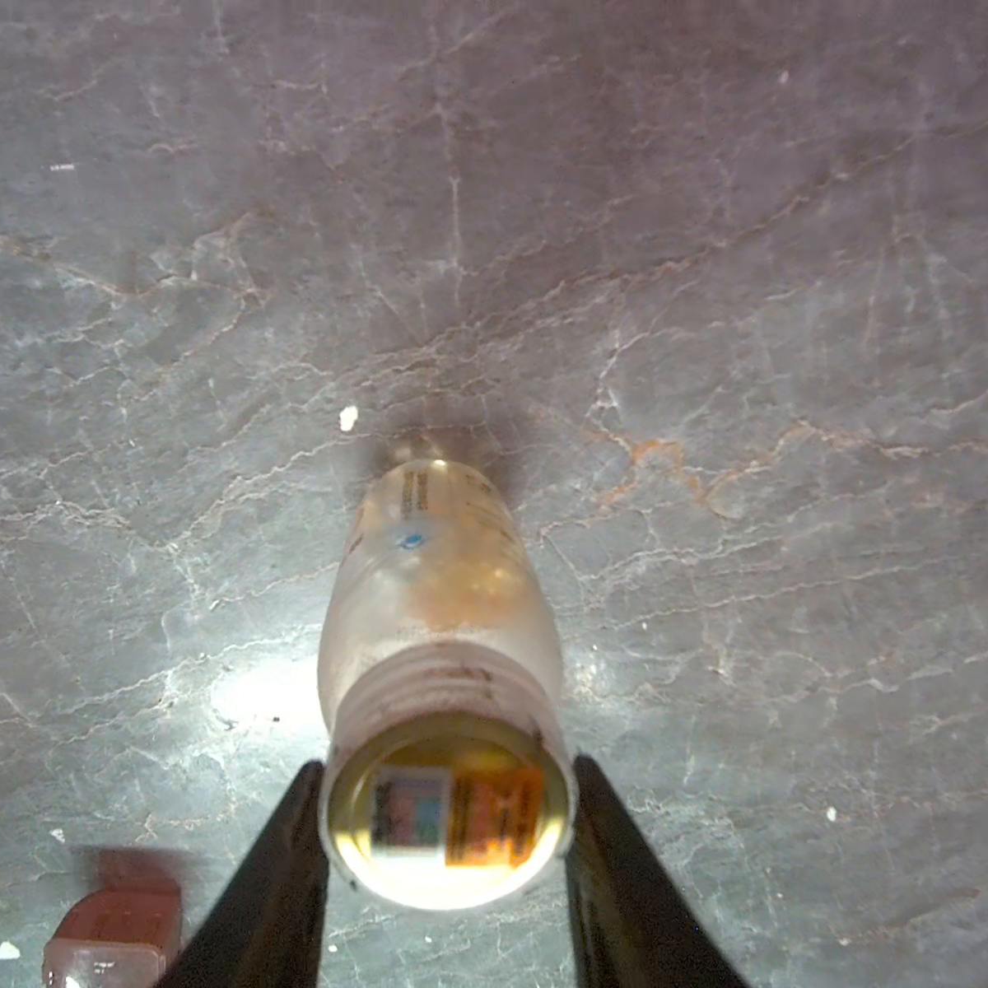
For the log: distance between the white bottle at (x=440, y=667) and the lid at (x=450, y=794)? 0.6 inches
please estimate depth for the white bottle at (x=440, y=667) 3.3 inches
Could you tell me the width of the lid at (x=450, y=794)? 1.3 inches
